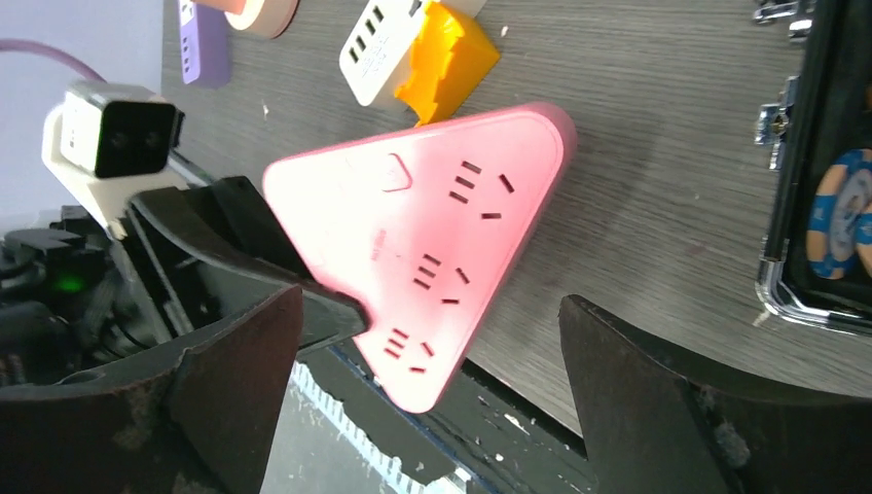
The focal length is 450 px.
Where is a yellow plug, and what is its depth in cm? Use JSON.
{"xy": [456, 56], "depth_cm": 23.4}
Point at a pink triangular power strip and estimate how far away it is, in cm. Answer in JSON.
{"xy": [407, 208], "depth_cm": 17.6}
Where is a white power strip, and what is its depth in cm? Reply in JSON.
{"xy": [373, 56], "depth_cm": 27.2}
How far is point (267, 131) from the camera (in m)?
0.433
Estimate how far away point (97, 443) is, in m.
0.061
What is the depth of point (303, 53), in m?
0.377
